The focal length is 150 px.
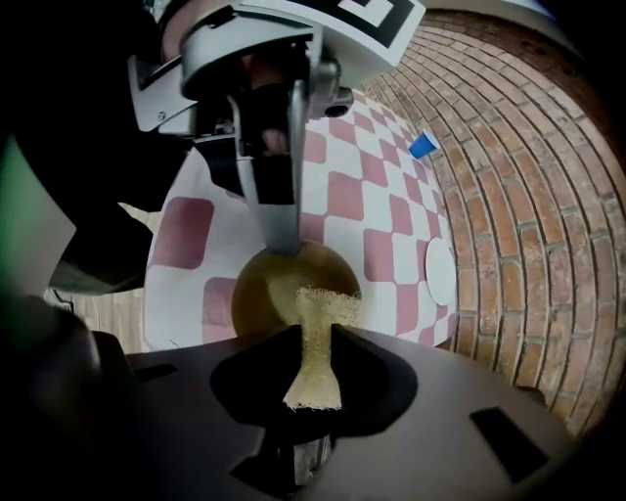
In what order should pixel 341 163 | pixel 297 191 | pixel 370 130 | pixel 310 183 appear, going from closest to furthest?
pixel 297 191
pixel 310 183
pixel 341 163
pixel 370 130

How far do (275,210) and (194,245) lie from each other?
0.443ft

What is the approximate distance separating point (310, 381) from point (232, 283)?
0.414 feet

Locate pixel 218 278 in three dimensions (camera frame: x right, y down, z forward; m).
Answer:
(-0.109, 0.030, 0.150)

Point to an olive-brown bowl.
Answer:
(256, 287)

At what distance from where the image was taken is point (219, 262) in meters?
0.153

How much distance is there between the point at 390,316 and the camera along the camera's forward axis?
0.219 m

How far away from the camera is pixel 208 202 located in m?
0.159

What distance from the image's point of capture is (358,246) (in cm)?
22.1

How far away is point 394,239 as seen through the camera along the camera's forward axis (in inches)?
9.95

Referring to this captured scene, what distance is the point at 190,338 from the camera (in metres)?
0.124

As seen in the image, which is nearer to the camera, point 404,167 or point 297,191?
point 297,191

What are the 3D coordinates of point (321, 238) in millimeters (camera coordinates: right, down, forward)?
(9, -19, 202)

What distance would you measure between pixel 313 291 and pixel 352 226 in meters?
0.134

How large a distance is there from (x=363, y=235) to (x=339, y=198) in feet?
0.231

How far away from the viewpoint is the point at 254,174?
0.068 m

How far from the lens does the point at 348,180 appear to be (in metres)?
0.243

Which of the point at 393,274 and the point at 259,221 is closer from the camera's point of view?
the point at 259,221
